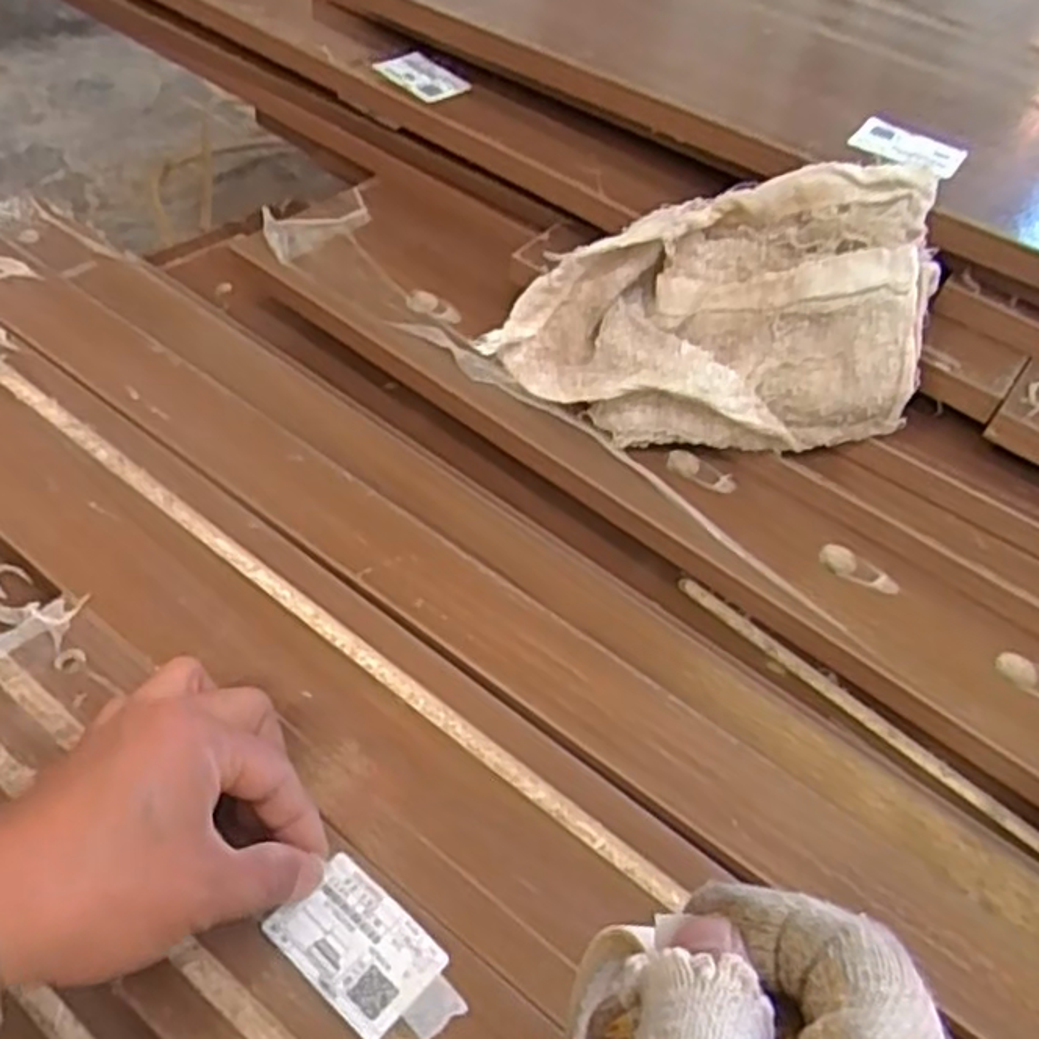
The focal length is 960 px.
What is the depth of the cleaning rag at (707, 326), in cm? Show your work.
Edges: (475, 343), (922, 340)
Actual size ≈ 24.2 cm
Apparent size = √((922 − 475)² + (343 − 340)²) = 447 px
Depth = focal length × actual size / apparent size = 960 × 24.2 / 447 = 52.0 cm
